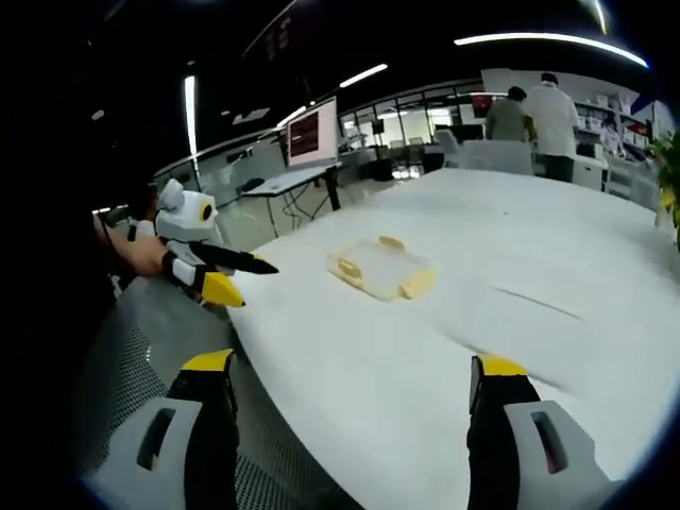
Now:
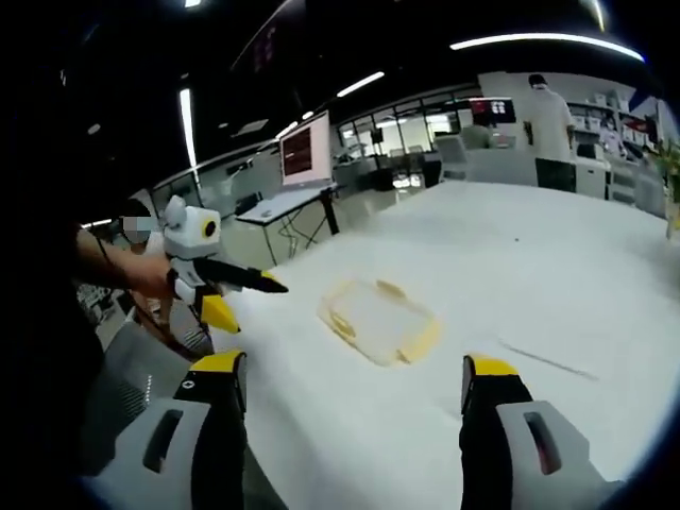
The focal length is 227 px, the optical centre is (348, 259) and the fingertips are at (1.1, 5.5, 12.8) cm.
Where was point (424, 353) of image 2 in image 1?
[423, 292]
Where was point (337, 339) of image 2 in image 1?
[343, 284]
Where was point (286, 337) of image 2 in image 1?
[294, 294]
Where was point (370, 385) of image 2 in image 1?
[375, 316]
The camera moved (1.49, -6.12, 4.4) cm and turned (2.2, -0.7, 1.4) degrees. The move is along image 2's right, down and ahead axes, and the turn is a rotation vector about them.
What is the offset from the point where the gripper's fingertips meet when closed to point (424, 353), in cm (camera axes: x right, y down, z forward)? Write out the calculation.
In image 1: (423, 292)
Lens distortion: too large to triangulate
Estimated depth ≈ 24.6 cm
Right of the camera ≈ 9.2 cm
Down from the camera ≈ 11.3 cm
Offset = (right, down, depth) - fingertips = (9.2, 11.3, 24.6) - (1.1, 5.5, 12.8) = (8.1, 5.8, 11.8) cm
Between the fingers? no
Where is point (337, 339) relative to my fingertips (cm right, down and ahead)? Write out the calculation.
In image 1: (343, 284)
Lens distortion: too large to triangulate
Estimated depth ≈ 30.9 cm
Right of the camera ≈ -1.5 cm
Down from the camera ≈ 11.4 cm
Offset = (right, down, depth) - fingertips = (-1.5, 11.4, 30.9) - (1.1, 5.5, 12.8) = (-2.6, 5.9, 18.1) cm
Between the fingers? no
